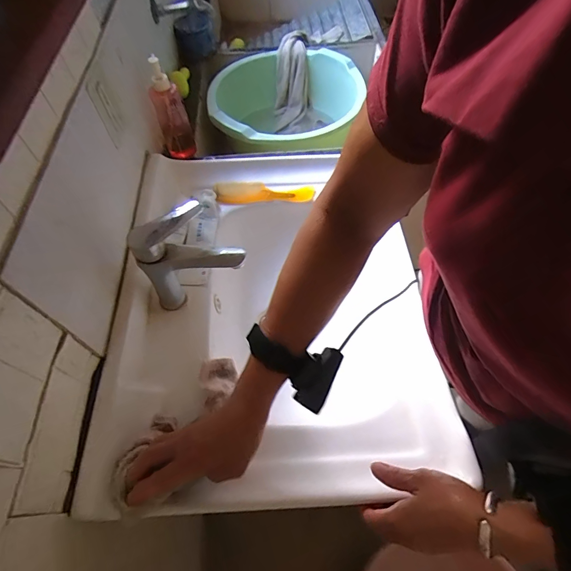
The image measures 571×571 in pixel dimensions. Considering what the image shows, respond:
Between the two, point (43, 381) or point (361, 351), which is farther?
point (361, 351)

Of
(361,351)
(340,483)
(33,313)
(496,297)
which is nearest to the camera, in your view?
(496,297)

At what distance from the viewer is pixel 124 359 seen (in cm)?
48.3

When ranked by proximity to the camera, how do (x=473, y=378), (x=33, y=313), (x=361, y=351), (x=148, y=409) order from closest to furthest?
(x=473, y=378), (x=33, y=313), (x=148, y=409), (x=361, y=351)

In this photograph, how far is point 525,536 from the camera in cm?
28.0

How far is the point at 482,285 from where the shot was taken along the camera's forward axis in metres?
0.206

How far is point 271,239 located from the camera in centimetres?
67.7

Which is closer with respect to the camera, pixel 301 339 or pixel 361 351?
pixel 301 339

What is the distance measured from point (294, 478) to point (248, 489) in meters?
0.057

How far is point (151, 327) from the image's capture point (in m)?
0.522

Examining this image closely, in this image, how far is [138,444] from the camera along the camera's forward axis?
41.9 centimetres

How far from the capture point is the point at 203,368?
0.494m

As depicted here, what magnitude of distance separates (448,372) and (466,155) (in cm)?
27.2

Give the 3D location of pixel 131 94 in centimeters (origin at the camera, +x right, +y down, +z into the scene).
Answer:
(-27.1, -33.8, 62.6)

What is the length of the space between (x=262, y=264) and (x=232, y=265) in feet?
0.652

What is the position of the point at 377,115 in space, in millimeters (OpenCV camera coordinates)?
(63, -117, 244)

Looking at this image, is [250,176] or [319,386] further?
[250,176]

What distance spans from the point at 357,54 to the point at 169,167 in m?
0.686

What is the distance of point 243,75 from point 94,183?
57.1cm

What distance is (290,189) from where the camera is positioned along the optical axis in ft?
2.274

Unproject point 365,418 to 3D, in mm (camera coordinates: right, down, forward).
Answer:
(109, 181, 484)

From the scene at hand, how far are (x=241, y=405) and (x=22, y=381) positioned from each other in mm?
207

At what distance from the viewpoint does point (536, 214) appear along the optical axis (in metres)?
0.167
